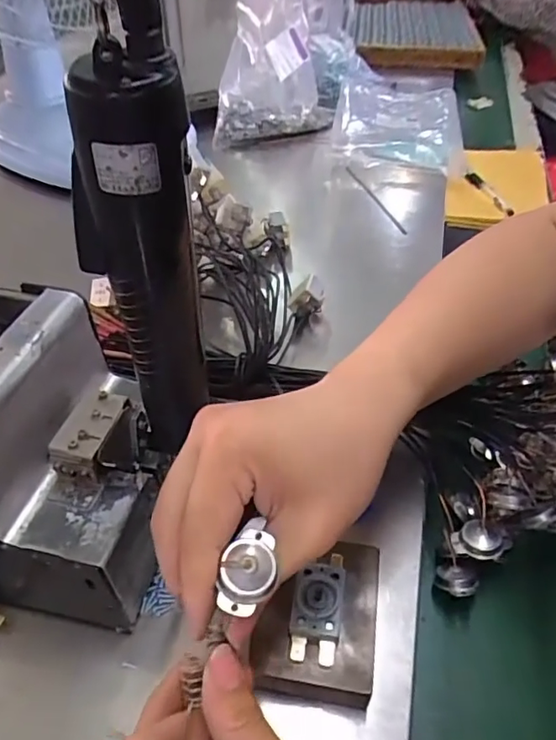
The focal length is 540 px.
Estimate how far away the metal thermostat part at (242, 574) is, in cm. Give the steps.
Opposite edges: (258, 517), (240, 618)
Physical size ≈ 4.4 cm
Apparent size = √((258 - 240)² + (618 - 517)²) = 103 px
Depth = focal length · physical size / apparent size = 540 · 4.4 / 103 = 23.1 cm
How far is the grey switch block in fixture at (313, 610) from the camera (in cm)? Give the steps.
Opposite edges: (334, 553), (321, 667)
Physical size ≈ 6.1 cm
Apparent size = √((334 - 321)² + (667 - 553)²) = 115 px
Depth = focal length · physical size / apparent size = 540 · 6.1 / 115 = 28.6 cm
